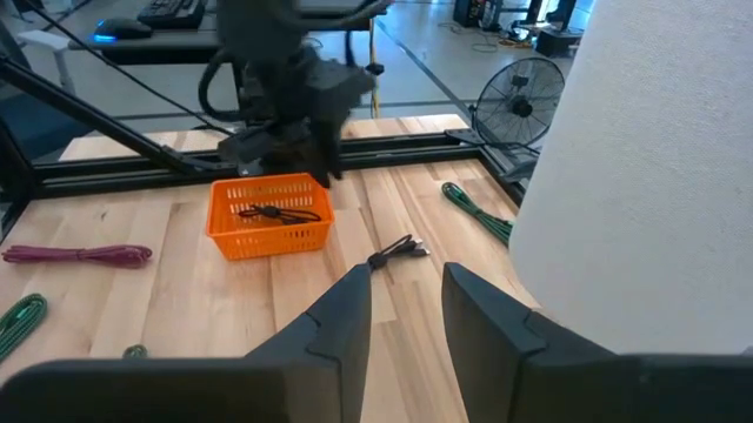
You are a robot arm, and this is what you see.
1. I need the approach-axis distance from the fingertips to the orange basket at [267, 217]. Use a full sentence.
Moving straight along its axis, the tool tip reaches the level of the orange basket at [267, 217] after 0.392 m.
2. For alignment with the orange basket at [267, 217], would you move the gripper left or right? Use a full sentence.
Relative to the end effector, the orange basket at [267, 217] falls on the left.
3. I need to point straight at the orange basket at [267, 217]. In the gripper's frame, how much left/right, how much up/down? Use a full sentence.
In the gripper frame, pointing the fingers straight at the orange basket at [267, 217] calls for a shift of 0.156 m left and 0.133 m down.
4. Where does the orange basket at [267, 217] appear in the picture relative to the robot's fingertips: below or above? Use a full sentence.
The orange basket at [267, 217] appears above the robot's fingertips in the picture.
